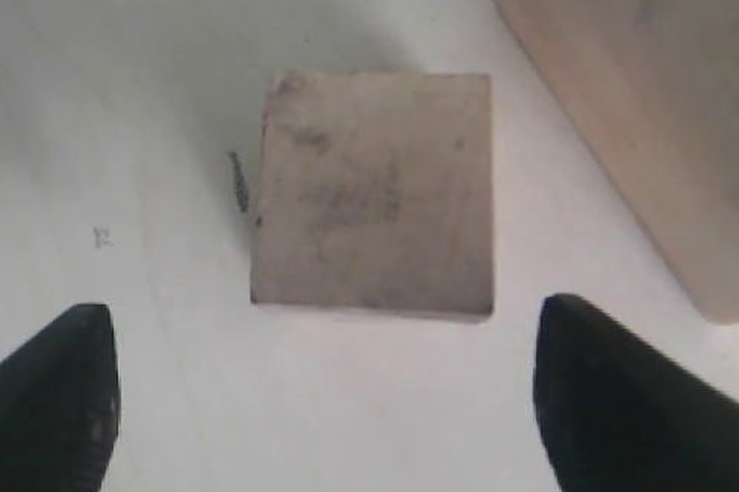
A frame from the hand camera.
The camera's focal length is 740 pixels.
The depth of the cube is 12 cm.
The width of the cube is 4 cm.
